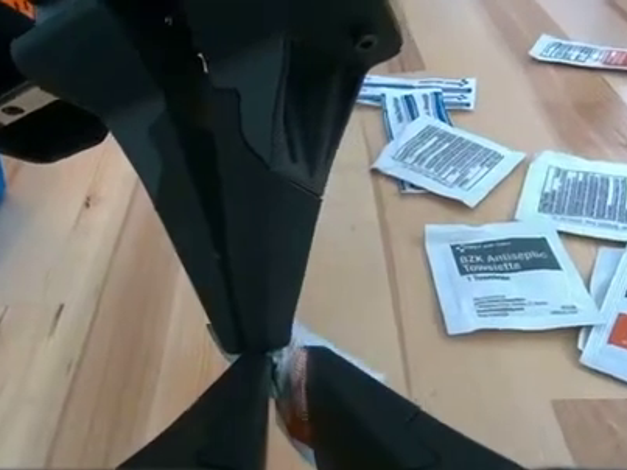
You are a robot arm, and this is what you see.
Q1. Tell me how wide the white printed packet seen at x=507, y=280 is.
Options: 53 millimetres | 28 millimetres
A1. 53 millimetres

Q2. At what distance from the camera does the white printed packet seen at x=507, y=280 appear?
Options: 193 millimetres | 93 millimetres
A2. 193 millimetres

Q3. Tell me how far into the scene the small white packet seen at x=455, y=164 sits, measured from the camera.
Options: 246 millimetres | 138 millimetres | 77 millimetres
A3. 246 millimetres

